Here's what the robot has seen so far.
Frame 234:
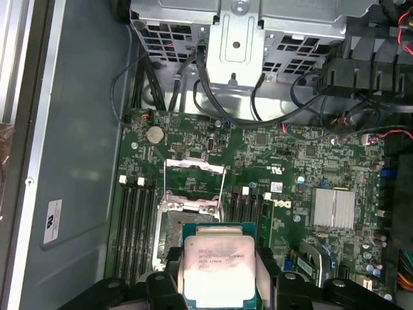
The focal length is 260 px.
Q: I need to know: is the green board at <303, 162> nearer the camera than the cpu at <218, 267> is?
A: No
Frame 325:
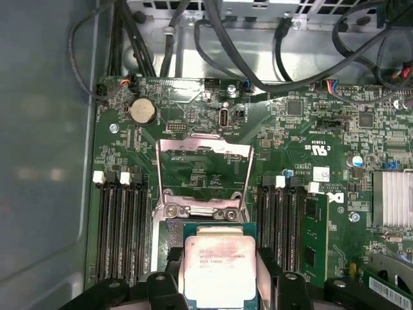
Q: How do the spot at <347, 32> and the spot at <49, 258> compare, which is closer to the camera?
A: The spot at <49, 258>
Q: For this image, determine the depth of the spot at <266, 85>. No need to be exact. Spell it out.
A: Eight inches
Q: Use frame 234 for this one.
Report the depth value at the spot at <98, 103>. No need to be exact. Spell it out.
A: Nine inches
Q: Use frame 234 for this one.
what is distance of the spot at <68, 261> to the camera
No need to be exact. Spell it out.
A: Eight inches
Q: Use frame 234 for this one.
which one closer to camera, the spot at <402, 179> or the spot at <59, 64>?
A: The spot at <59, 64>
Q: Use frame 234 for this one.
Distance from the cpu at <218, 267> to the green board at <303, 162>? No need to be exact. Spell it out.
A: Seven inches
